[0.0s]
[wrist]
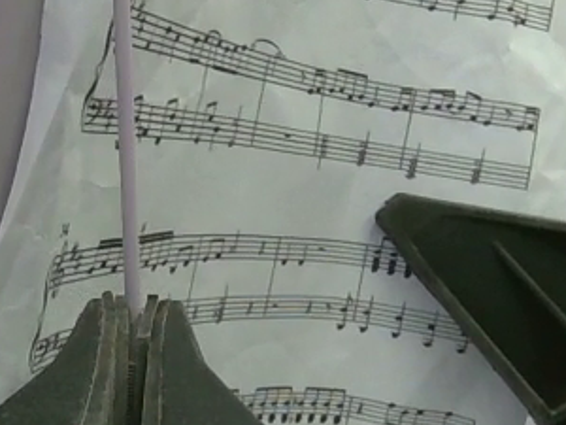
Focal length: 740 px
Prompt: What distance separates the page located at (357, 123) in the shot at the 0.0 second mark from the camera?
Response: 23.4 centimeters

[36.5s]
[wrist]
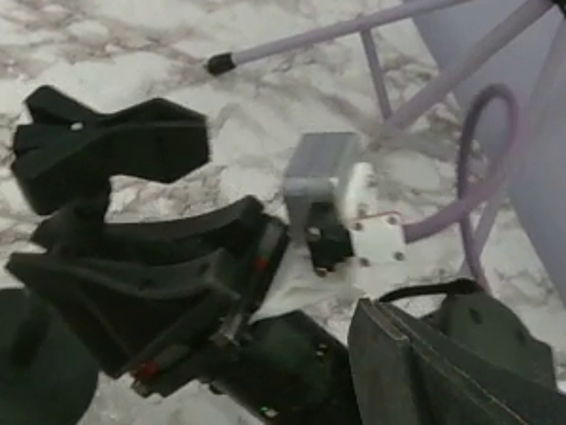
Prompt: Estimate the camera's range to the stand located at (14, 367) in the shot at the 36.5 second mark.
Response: 47.8 centimeters

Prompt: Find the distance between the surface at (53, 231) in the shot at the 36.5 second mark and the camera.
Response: 36.3 centimeters

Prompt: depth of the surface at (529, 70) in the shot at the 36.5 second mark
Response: 95.3 centimeters

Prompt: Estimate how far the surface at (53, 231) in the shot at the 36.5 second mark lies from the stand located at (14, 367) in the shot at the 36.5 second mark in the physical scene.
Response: 16.3 centimeters

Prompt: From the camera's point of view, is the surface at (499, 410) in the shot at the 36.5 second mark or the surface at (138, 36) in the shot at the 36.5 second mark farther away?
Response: the surface at (138, 36) in the shot at the 36.5 second mark

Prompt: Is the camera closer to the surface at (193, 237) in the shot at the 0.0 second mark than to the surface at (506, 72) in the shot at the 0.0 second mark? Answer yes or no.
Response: yes

